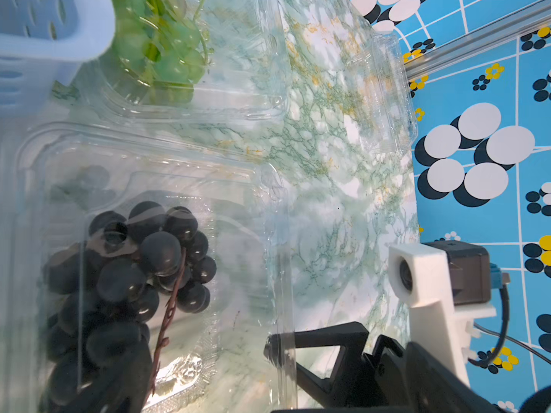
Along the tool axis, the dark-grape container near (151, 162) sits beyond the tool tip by 11.2 cm.
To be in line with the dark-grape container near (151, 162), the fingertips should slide 8.4 cm to the left.
